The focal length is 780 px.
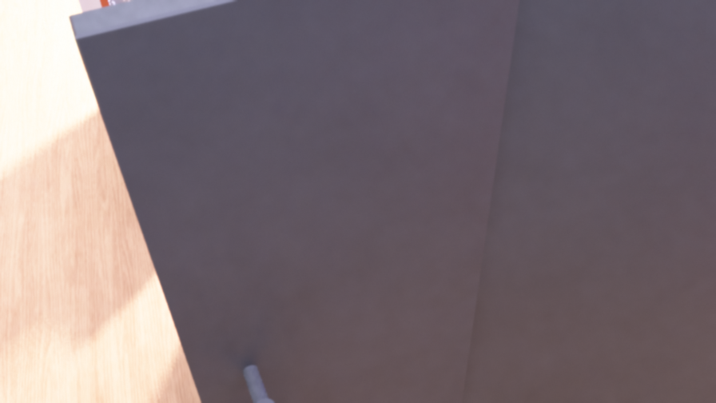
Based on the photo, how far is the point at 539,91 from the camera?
353 millimetres

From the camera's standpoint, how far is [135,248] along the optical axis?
87.4cm

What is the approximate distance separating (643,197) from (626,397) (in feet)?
0.738

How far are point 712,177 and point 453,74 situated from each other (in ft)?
0.575

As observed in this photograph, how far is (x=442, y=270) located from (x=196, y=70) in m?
0.197

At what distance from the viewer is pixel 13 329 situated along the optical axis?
0.804 meters

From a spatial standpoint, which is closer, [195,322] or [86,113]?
[195,322]

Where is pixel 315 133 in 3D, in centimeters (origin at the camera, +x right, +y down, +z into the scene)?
(-1.7, -2.8, 31.5)

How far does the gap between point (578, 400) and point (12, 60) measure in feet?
3.027

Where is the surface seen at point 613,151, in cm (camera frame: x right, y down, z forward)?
(12.6, -2.5, 38.7)

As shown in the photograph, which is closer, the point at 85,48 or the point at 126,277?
the point at 85,48

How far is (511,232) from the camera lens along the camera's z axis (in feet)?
1.390

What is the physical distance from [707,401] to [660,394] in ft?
0.157

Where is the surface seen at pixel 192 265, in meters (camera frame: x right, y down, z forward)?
(-0.072, 0.028, 0.341)

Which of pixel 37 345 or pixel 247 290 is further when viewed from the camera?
pixel 37 345

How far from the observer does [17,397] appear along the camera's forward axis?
2.461ft

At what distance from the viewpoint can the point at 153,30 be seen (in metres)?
0.256

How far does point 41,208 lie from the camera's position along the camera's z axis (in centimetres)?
92.0

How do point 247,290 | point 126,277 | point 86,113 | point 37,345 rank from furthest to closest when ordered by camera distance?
point 86,113, point 126,277, point 37,345, point 247,290

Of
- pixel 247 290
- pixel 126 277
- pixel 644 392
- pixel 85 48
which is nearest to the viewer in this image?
pixel 85 48

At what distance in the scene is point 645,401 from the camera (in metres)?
0.588

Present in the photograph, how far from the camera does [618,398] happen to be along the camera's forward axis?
58.0 cm

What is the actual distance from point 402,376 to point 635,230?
16.4 centimetres
